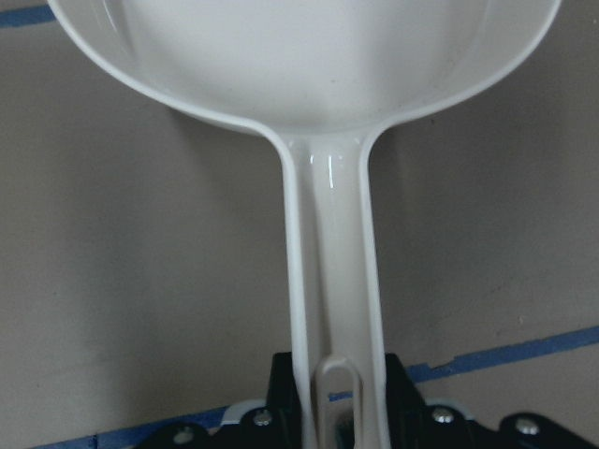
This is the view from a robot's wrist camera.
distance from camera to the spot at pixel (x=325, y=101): 8.8 in
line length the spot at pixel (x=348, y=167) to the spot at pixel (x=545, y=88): 6.9 in
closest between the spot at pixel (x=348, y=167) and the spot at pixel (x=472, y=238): the spot at pixel (x=348, y=167)
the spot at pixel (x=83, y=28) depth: 6.7 in
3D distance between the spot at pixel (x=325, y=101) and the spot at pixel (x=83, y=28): 4.4 in
